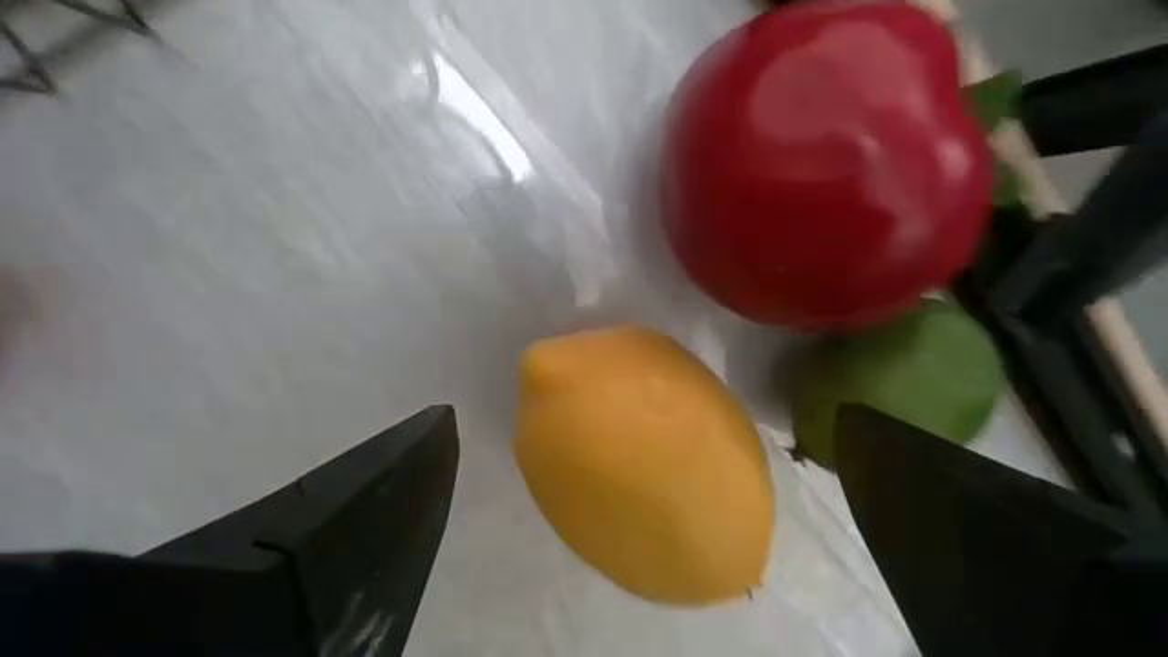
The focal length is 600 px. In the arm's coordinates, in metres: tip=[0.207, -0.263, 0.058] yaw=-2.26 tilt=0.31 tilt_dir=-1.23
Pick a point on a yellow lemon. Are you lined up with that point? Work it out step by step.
Yellow lemon: at (643, 464)
Going straight down, the gripper lands at: (623, 411)
Gap right in the image ≈ 0.004 m
Gap up in the image ≈ -0.011 m
Image right, in the arm's axes = (cos(yaw), sin(yaw)) = (cos(-2.26), sin(-2.26)) = (-0.636, -0.772)
Image up, in the arm's axes = (-sin(yaw), cos(yaw)) = (0.772, -0.636)
Move = gap right · image right + gap up · image up = 0.004 · (-0.636, -0.772) + (-0.011) · (0.772, -0.636) = (-0.011, 0.004) m
New position = tip + move = (0.207, -0.263) + (-0.011, 0.004) = (0.196, -0.259) m
Length of the move = √((-0.011)² + 0.004²) = 0.012 m
Lined up (within 0.02 m)? 0.012 < 0.02, so yes
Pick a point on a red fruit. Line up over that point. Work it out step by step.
Red fruit: at (823, 163)
Going straight down, the gripper lands at: (623, 411)
Gap right in the image ≈ 0.035 m
Gap up in the image ≈ 0.051 m
Image right, in the arm's axes = (cos(yaw), sin(yaw)) = (cos(-2.26), sin(-2.26)) = (-0.636, -0.772)
Image up, in the arm's axes = (-sin(yaw), cos(yaw)) = (0.772, -0.636)
Move = gap right · image right + gap up · image up = 0.035 · (-0.636, -0.772) + 0.051 · (0.772, -0.636) = (0.017, -0.059) m
New position = tip + move = (0.207, -0.263) + (0.017, -0.059) = (0.224, -0.322) m
Length of the move = √(0.017² + (-0.059)²) = 0.061 m
Lined up already (within 0.02 m)? 0.061 ≥ 0.02, so no
